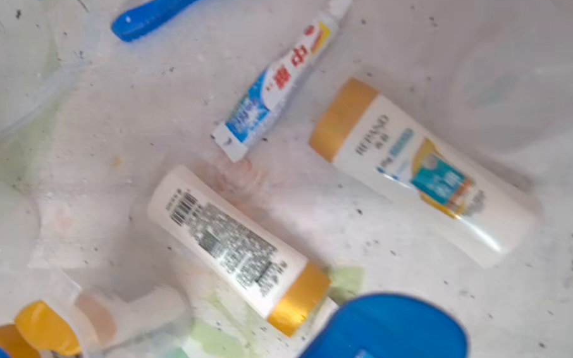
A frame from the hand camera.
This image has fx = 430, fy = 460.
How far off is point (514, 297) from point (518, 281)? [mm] Just about 9 mm.
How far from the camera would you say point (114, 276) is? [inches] 11.2 in or so.
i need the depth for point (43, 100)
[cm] That's 30.6 cm.
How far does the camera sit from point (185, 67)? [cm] Roughly 29.8 cm from the viewpoint.
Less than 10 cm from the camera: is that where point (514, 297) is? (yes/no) No
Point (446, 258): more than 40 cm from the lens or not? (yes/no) No
